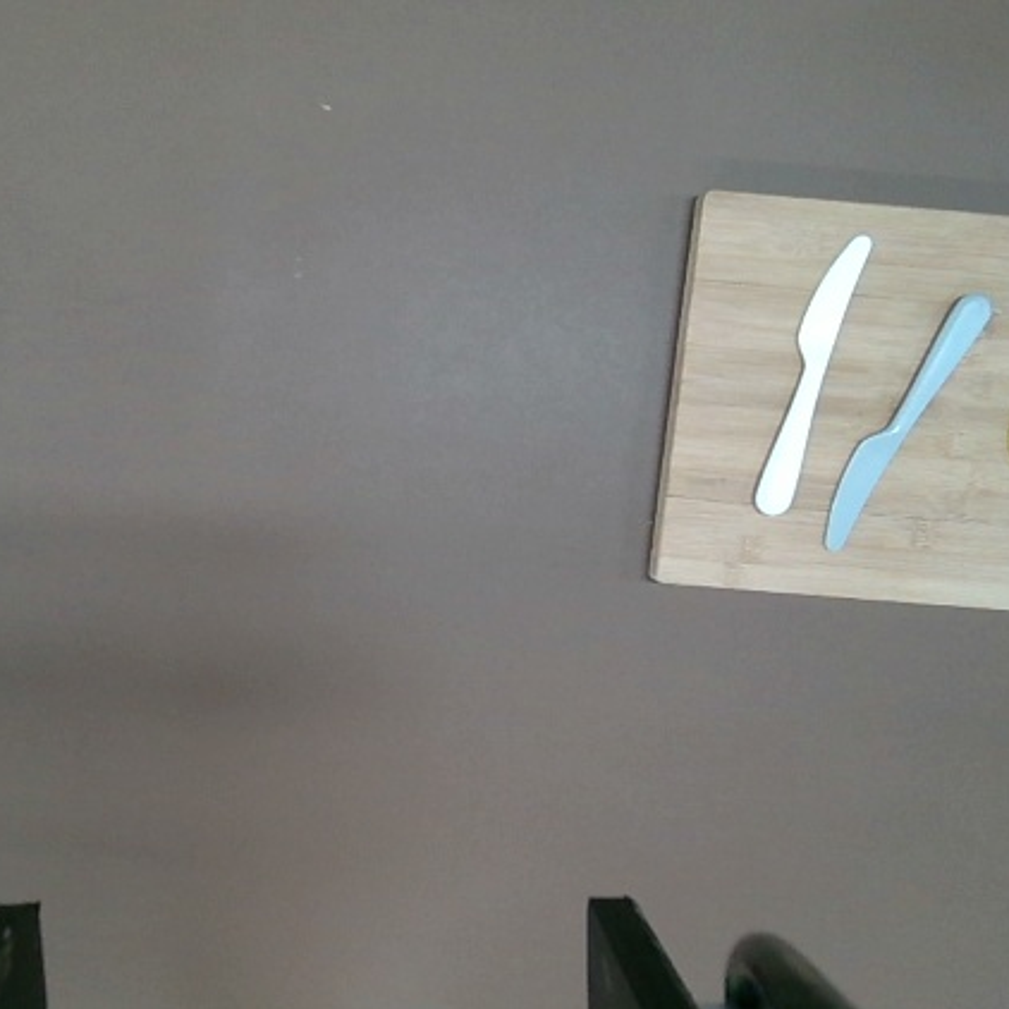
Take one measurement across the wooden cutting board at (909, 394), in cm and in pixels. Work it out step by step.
Actual size: about 23.7 cm
Endpoints: (892, 599), (925, 211)
Apparent size = sqrt((925 - 892)^2 + (599 - 211)^2) = 389 px
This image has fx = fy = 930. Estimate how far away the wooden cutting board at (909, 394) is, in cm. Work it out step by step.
Depth = focal length * actual size / apparent size = 930 * 23.7 / 389 = 56.7 cm
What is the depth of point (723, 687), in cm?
61.2
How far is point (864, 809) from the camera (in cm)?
62.6
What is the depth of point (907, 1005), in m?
0.650
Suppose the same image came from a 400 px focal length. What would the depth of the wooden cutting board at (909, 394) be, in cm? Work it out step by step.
Depth = focal length * actual size / apparent size = 400 * 23.7 / 389 = 24.4 cm
